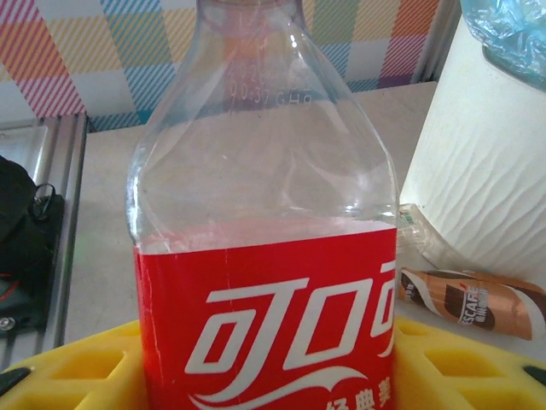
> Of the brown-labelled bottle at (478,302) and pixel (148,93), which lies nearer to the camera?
The brown-labelled bottle at (478,302), I think.
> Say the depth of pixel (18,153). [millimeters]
Roughly 547 millimeters.
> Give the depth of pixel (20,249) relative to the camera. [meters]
Roughly 0.366 meters.
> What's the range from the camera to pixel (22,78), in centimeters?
55.0 centimeters.
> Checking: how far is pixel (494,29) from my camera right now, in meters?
The camera is 0.237 meters from pixel (494,29).
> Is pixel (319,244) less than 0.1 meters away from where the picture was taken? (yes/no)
Yes
